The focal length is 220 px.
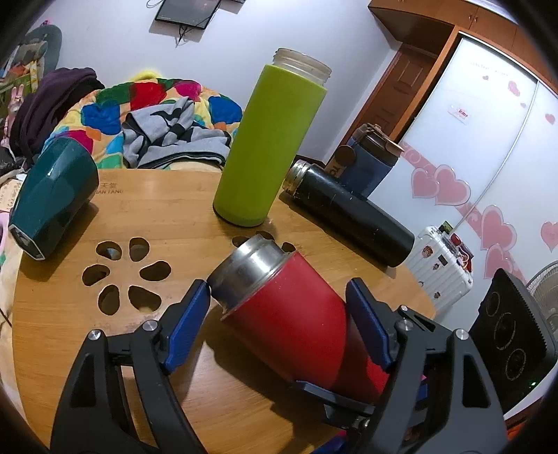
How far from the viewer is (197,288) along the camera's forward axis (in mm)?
105

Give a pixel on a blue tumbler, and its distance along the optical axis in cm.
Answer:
[369, 160], 28.6 cm

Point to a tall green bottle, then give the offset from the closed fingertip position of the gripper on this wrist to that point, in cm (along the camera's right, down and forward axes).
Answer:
(268, 139), offset (-0.9, -10.9, 4.4)

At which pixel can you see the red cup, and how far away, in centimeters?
(296,321), 9.5 centimeters

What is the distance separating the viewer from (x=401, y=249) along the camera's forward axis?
0.878 feet

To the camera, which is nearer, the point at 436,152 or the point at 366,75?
the point at 436,152

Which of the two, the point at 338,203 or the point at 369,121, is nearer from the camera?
the point at 338,203

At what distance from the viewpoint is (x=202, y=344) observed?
0.125 m

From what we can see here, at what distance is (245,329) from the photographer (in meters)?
0.098

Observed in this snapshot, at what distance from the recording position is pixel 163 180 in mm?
234

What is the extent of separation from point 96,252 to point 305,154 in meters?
2.551

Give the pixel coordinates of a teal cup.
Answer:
(52, 196)

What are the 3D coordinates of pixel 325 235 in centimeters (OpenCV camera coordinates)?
(6.4, 1.3, 29.1)

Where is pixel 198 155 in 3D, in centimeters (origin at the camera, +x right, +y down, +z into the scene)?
(-18.1, -15.9, 44.1)

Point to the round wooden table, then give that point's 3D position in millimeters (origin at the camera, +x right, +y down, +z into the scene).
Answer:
(167, 210), at (-116, -17, 203)

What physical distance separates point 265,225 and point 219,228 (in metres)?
0.058

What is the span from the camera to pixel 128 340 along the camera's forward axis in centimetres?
6.2

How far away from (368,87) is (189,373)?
9.325 feet

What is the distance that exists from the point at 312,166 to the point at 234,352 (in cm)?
24.9

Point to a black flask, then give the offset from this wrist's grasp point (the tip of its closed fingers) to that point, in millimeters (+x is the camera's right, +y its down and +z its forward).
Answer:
(349, 212), offset (95, -53, 150)

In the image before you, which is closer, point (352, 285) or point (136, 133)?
point (352, 285)

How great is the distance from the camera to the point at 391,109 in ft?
6.148

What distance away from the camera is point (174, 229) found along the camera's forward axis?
189 mm
